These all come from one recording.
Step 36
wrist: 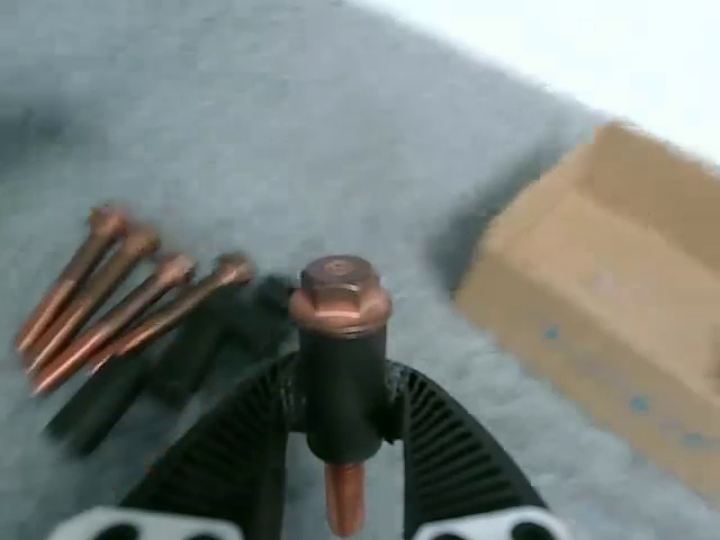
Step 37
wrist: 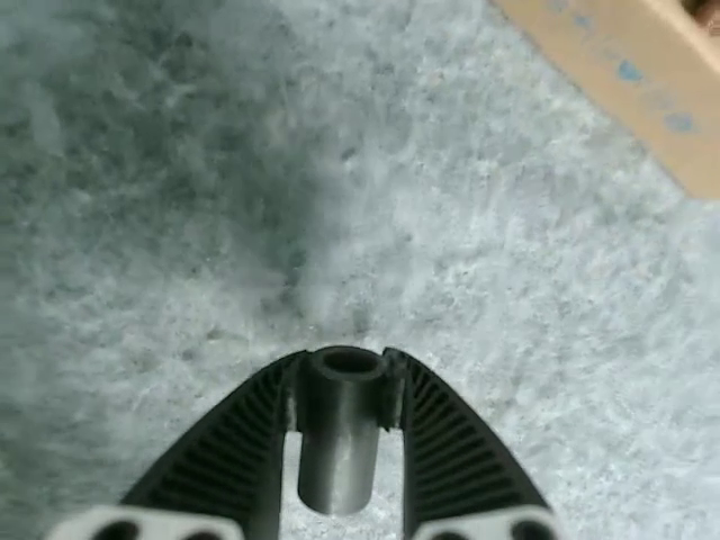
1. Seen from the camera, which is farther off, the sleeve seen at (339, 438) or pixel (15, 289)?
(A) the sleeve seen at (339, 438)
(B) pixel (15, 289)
B
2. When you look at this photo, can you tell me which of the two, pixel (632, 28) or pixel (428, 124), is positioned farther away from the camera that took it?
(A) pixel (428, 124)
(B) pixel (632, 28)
A
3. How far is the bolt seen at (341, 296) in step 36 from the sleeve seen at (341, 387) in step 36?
0.02 m.
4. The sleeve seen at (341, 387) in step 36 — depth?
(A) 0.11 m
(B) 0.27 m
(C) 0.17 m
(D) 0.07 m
A
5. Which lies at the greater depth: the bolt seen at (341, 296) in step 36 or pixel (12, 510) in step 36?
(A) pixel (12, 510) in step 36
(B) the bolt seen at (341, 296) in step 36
A
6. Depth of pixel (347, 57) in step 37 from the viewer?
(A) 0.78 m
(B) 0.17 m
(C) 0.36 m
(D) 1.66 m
B
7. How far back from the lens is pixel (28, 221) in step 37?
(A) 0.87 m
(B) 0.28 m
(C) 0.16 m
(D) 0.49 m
C
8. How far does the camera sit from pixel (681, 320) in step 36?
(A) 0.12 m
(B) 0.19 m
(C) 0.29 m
C
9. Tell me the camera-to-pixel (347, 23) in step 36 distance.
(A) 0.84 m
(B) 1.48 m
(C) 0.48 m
C
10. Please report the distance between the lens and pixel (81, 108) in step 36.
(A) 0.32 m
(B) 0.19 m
A
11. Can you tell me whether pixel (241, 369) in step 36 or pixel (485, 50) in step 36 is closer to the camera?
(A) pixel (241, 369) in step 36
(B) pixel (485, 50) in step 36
A
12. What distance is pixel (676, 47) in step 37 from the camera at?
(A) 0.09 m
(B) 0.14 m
B
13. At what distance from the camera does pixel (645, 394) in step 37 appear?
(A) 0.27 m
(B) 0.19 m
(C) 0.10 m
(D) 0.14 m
B
